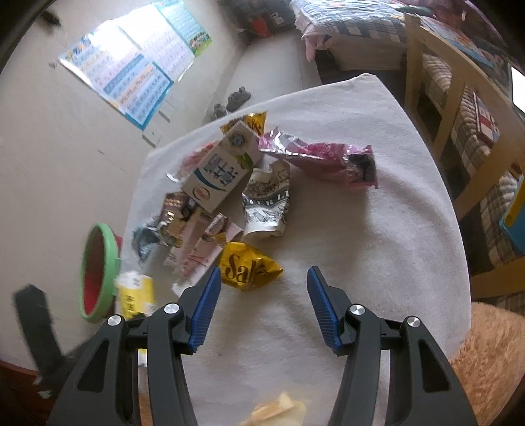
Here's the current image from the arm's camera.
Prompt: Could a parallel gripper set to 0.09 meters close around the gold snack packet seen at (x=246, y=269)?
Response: Yes.

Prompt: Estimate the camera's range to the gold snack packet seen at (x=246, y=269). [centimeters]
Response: Around 17.6 centimeters.

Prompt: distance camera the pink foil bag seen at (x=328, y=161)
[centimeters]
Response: Around 19.0 centimeters.

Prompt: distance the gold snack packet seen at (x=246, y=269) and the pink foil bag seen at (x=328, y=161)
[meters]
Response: Around 0.132 meters.

